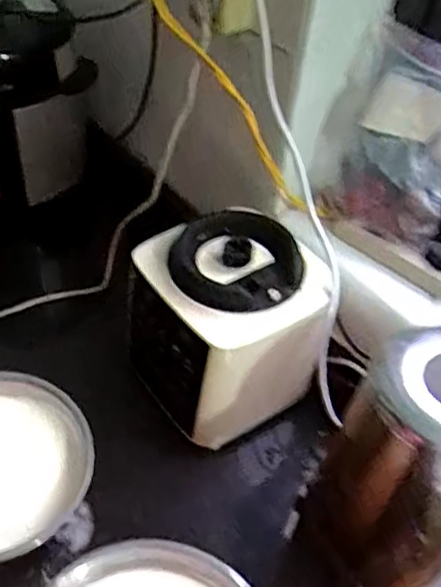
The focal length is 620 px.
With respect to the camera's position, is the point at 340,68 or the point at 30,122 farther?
the point at 30,122

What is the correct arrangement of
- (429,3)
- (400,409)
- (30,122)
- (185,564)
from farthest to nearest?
1. (30,122)
2. (429,3)
3. (185,564)
4. (400,409)

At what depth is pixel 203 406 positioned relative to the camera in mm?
659

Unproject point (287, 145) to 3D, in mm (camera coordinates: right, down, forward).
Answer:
(74, -170, 723)

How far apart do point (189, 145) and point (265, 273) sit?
0.448 m

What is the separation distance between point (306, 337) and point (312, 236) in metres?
0.159

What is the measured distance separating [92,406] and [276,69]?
1.712 feet

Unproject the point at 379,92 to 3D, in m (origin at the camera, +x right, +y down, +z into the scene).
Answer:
(0.163, -0.209, 0.671)

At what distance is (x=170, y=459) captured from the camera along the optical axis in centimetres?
73.4

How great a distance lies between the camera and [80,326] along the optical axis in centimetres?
108.7

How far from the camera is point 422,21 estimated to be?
657 millimetres

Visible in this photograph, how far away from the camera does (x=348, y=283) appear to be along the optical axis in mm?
721

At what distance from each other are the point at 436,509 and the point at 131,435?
0.462m

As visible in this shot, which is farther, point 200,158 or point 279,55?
point 200,158

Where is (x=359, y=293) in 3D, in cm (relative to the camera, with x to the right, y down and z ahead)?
(15.4, 0.1, 71.9)

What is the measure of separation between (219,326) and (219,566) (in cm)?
22.7

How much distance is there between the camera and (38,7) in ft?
2.725

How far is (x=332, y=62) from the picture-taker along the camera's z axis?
693 millimetres

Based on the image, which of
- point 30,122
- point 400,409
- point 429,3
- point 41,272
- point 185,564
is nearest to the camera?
point 400,409

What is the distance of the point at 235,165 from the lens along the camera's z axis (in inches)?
42.51

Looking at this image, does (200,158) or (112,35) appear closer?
(112,35)

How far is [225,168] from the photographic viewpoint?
3.553 ft

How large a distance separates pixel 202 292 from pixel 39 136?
403mm
